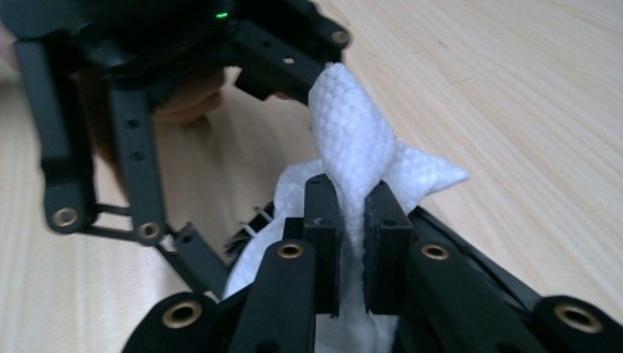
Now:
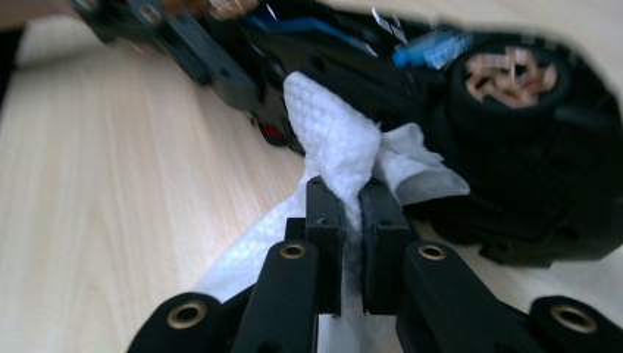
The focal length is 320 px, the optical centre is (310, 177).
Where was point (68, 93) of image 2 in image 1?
[19, 157]
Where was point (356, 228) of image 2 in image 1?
moved
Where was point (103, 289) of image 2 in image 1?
out of view
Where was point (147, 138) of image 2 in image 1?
[132, 269]
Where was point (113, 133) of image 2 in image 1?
[83, 246]
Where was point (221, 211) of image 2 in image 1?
out of view
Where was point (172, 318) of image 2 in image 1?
on the gripper
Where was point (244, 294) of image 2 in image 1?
on the gripper
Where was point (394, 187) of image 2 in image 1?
moved
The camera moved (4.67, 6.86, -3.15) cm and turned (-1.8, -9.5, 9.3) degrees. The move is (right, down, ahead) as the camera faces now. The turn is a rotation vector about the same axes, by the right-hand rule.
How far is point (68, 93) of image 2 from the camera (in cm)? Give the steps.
Match in image 1: (19, 157)
Lens distortion: small
Without the rotation = (19, 157) rotated by (1.8, 9.5, -9.3) degrees = (103, 188)
Parallax in y = 188 - 93 = 95 px
Pixels from centre = 188 - 177 = 11 px
Depth = (focal length * move down - pixels from centre * move ahead) / parallax = (320 * 6.86 - 11 * (-3.15)) / 95 = (2195.2 - (-34.65)) / 95 = 2229.85 / 95 = 23.5 cm
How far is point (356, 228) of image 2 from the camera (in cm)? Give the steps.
Match in image 1: it moved, so can't triangulate
Estimated depth ≈ 8.8 cm
